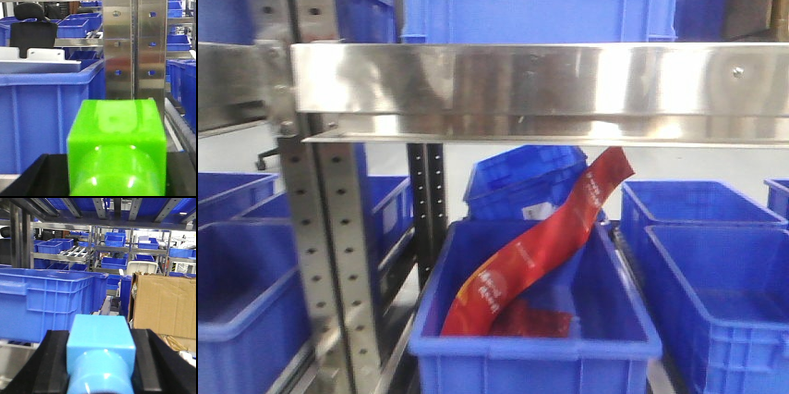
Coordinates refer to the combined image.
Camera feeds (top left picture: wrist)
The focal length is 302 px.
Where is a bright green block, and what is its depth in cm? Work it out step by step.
Location: (116, 162)
Edges: (68, 173), (165, 173)
Size in the image = 165 - 68 = 97 px
True size: about 2.9 cm
Distance = focal length * true size / size in the image = 302 * 2.9 / 97 = 9.0 cm
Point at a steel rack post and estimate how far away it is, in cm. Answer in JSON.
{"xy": [135, 27], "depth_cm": 51.1}
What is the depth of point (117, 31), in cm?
48.9
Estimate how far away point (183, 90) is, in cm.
89.1
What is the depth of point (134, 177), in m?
0.079
